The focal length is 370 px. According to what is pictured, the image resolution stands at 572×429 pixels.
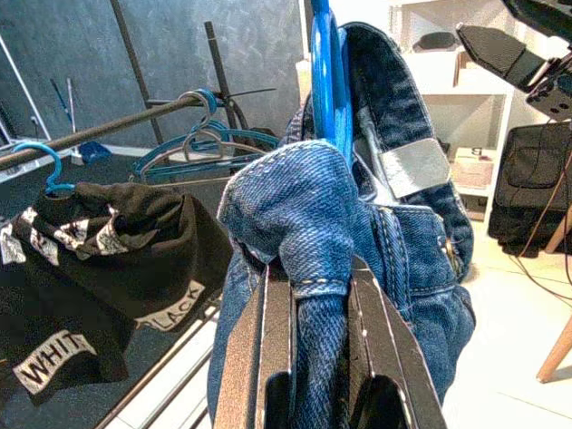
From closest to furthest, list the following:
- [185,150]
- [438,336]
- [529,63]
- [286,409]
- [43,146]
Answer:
[286,409] < [438,336] < [529,63] < [43,146] < [185,150]

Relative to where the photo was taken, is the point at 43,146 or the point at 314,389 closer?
the point at 314,389

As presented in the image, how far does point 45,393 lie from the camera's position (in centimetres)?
52.7

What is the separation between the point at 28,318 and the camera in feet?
1.684

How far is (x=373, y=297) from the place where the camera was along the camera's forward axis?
80 millimetres

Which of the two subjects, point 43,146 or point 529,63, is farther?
point 43,146

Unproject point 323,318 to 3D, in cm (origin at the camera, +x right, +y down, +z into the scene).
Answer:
(0.8, 2.1, 7.6)

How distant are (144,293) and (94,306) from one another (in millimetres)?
76

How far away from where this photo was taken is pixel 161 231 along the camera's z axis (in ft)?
1.680

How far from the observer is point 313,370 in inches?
2.89

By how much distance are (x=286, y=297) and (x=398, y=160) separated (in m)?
0.157

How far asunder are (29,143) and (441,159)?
1.568 feet

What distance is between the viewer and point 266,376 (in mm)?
64

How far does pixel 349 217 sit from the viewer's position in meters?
0.090

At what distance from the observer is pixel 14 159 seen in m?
0.446

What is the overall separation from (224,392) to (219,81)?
0.716 m

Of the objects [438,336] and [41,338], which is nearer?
[438,336]

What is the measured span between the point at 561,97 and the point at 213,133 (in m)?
0.520

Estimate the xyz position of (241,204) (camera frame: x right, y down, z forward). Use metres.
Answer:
(-0.011, -0.002, 0.089)

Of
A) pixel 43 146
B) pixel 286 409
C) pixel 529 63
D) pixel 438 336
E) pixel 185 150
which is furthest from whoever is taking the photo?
pixel 185 150

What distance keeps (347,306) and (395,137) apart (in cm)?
16.0

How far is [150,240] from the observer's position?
0.500m

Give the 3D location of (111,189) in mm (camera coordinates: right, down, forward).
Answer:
(-235, -34, 501)
